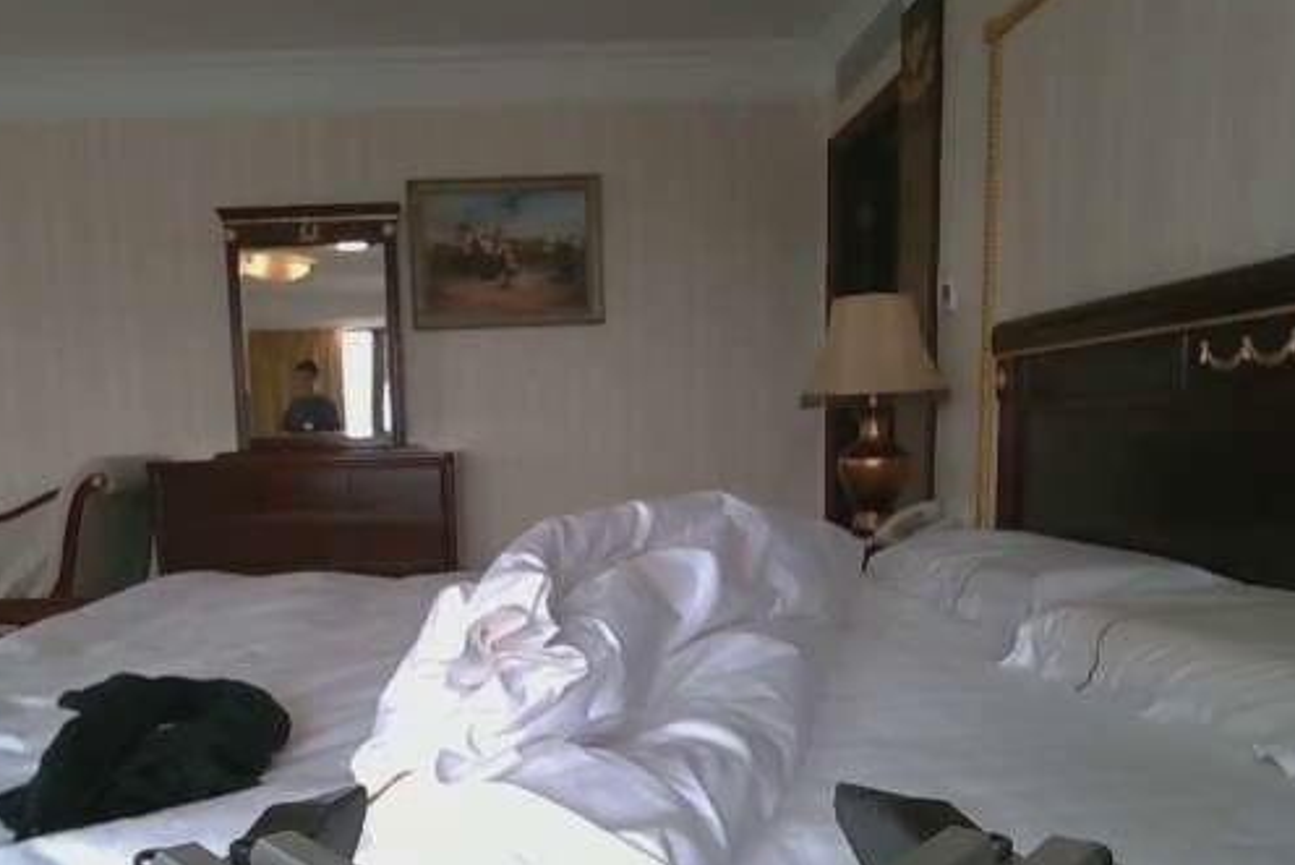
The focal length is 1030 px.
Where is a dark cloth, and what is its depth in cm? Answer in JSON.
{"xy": [152, 746], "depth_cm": 101.2}
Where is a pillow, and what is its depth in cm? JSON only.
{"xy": [1264, 667], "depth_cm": 113.3}
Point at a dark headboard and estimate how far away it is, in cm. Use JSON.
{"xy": [1184, 419], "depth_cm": 192.3}
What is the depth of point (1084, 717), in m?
1.284
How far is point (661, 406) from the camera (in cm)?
436.7
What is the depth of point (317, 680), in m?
1.396
